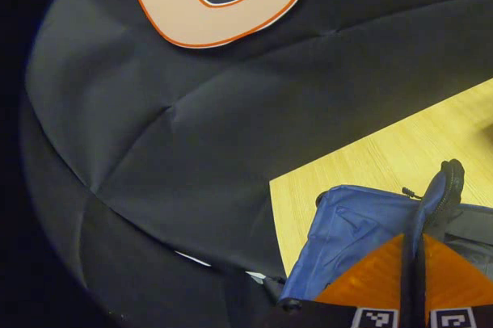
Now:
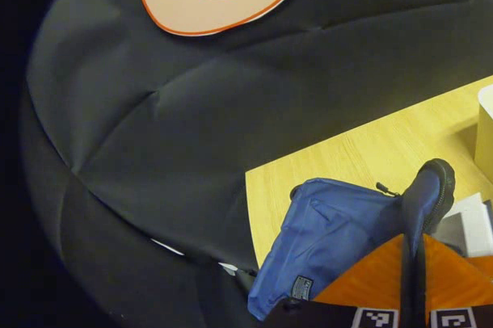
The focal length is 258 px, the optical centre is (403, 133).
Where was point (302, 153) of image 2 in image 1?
[326, 160]
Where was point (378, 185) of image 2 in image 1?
[404, 189]
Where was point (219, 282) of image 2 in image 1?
[247, 291]
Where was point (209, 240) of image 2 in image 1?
[235, 250]
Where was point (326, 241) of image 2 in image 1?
[354, 248]
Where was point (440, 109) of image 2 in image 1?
[463, 107]
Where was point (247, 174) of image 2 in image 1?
[271, 183]
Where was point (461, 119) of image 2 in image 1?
[486, 115]
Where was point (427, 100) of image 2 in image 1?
[450, 98]
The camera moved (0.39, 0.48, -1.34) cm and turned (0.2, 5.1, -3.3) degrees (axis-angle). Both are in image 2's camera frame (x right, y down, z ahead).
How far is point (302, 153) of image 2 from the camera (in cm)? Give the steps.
In image 1: (326, 160)
Lens distortion: too large to triangulate
Depth ≈ 61.7 cm
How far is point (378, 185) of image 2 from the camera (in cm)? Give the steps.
In image 1: (404, 189)
Lens distortion: too large to triangulate
Depth ≈ 52.9 cm
